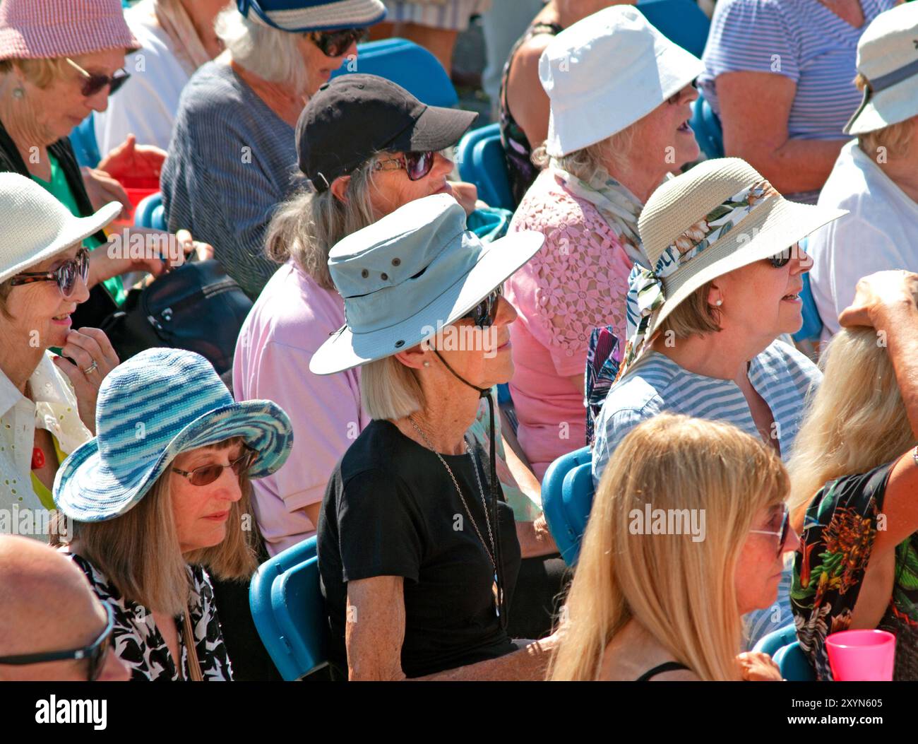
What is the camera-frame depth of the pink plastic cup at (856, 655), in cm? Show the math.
Edge pixels: (826, 654), (895, 654)
Actual size parallel to the image plane ≈ 12.6 cm
Size in the image = 895 - 826 = 69 px
Focal length ≈ 1190 px
Distance = focal length · actual size / size in the image = 1190 · 12.6 / 69 = 217.3 cm
